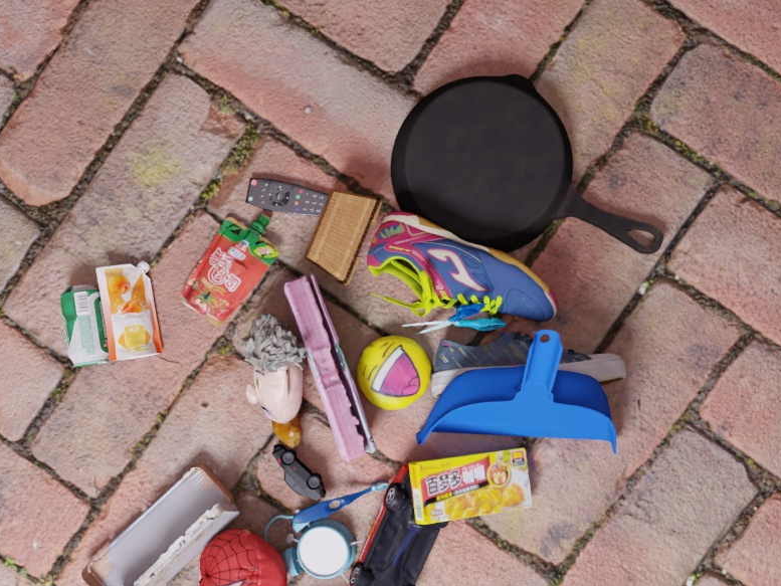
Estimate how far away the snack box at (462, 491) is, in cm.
112.9
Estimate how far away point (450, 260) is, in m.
1.079
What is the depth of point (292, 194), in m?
1.174
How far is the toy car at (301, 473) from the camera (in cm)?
116.8
